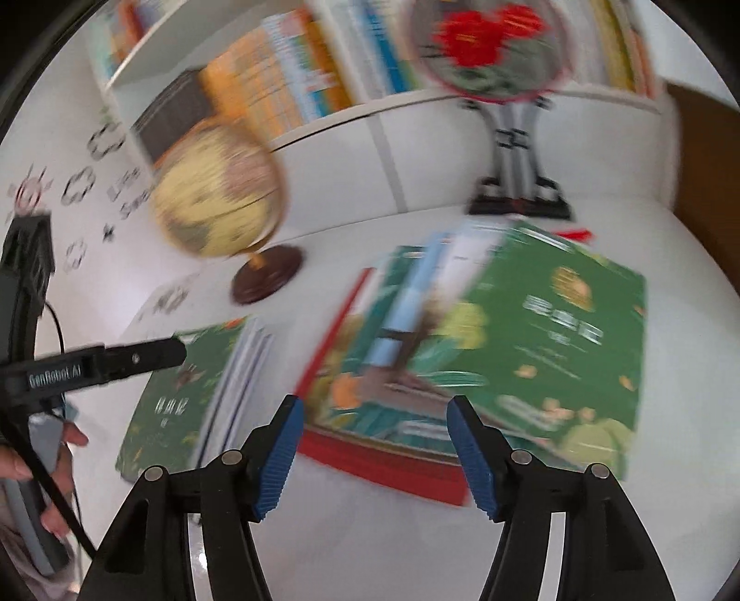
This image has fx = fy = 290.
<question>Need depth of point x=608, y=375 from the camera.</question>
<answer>approx. 5.7 inches</answer>
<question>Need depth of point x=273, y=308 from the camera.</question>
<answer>approx. 14.3 inches</answer>
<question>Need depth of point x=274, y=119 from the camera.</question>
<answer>approx. 14.7 inches</answer>
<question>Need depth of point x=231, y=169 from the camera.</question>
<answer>approx. 10.2 inches</answer>
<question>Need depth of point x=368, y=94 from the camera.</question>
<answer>approx. 11.8 inches</answer>
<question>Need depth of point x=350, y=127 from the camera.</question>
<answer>approx. 13.5 inches</answer>
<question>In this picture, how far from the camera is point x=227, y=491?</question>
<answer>approx. 2.3 inches</answer>
